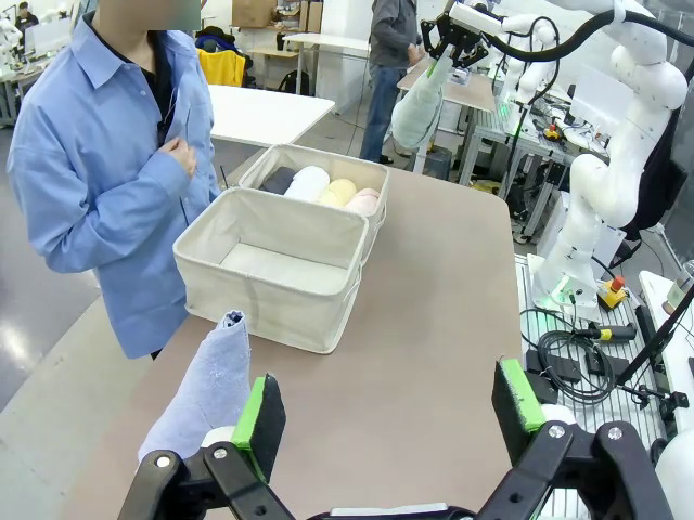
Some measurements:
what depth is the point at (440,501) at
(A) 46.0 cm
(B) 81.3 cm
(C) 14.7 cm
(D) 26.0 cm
A
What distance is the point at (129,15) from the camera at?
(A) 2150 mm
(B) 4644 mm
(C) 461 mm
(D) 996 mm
C
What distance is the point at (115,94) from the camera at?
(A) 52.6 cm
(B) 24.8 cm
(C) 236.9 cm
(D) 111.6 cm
A
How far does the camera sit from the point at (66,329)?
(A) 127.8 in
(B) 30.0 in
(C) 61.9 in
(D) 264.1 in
C
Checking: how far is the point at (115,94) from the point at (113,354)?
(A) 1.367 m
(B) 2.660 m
A
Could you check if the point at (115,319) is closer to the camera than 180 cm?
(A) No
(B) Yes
B
